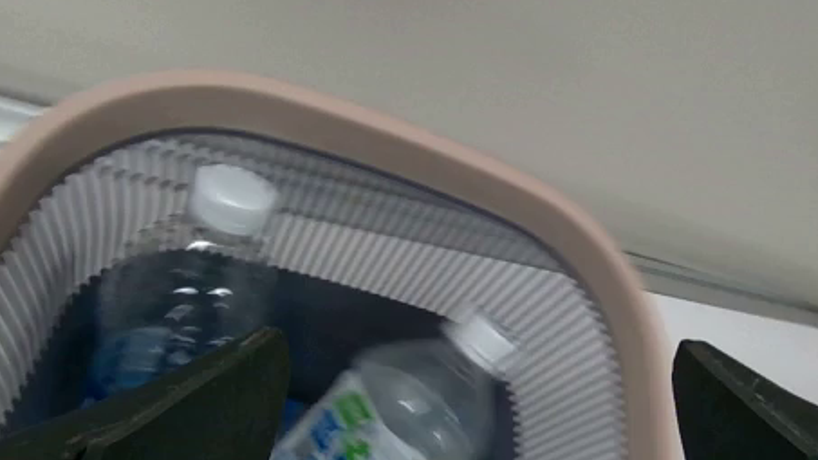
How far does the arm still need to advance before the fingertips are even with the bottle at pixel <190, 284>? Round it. around 11 cm
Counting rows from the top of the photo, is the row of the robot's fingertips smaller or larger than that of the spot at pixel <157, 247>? larger
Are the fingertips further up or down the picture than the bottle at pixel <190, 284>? down
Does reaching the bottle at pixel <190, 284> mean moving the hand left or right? left
